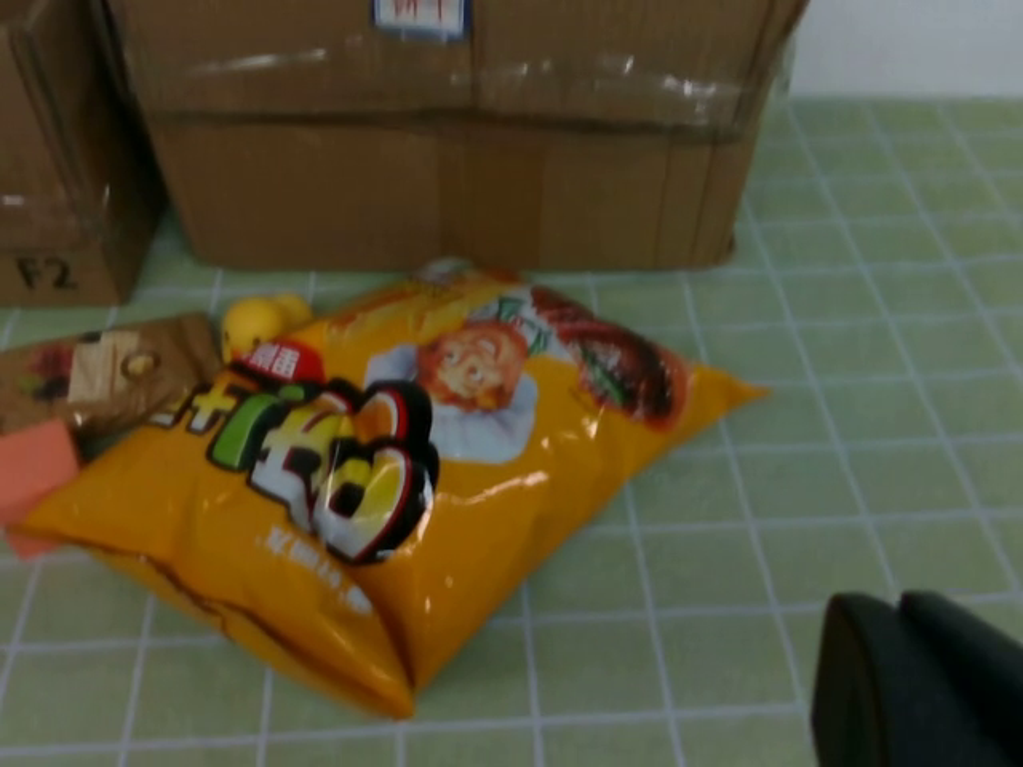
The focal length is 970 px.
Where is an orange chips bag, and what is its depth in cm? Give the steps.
Location: (349, 499)
Endpoints: (277, 340), (511, 592)
Size in pixels = sqrt((511 - 277)^2 + (592 - 340)^2) = 344 px
True size: about 12.8 cm
Distance from the camera = focal length * true size / size in pixels = 970 * 12.8 / 344 = 36.1 cm
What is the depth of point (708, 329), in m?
0.49
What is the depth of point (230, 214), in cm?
48.4
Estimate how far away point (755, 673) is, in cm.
36.5
